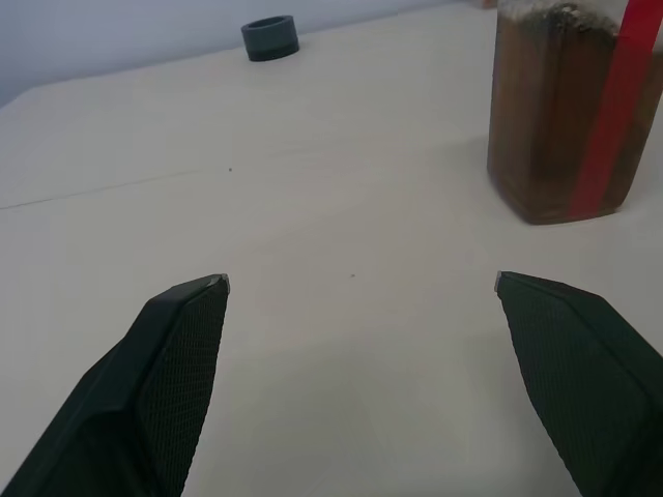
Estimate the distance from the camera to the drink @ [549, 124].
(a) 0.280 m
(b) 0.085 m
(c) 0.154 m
(c)
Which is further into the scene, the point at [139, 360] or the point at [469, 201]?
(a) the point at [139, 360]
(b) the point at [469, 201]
(b)
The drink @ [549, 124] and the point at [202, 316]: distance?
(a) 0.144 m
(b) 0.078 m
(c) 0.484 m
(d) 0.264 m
(a)
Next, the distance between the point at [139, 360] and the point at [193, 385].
0.016 m.
